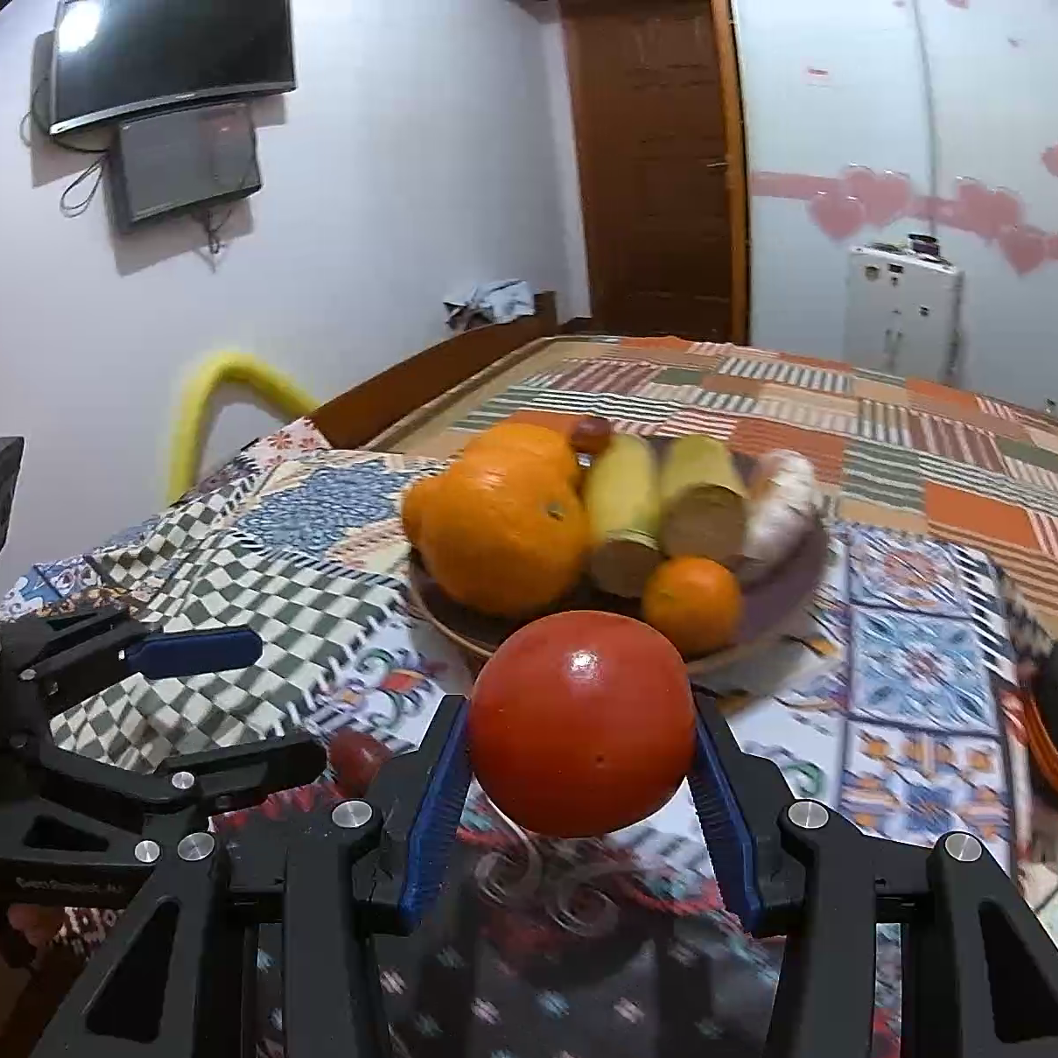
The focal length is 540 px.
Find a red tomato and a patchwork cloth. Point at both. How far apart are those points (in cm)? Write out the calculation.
Red tomato: pixel (582, 717), depth ≈ 9.7 cm
Patchwork cloth: pixel (913, 456), depth ≈ 72.3 cm
Offset in the image plane ≈ 58.1 cm
Depth offset = 72.3 − 9.7 = 62.6 cm
Total distance = √(offset in the image plane² + depth offset²) = √(58.1² + 62.6²) = 85.4 cm
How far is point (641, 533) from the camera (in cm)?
20.9
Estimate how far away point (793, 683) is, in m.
0.197
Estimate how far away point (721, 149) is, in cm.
185.5
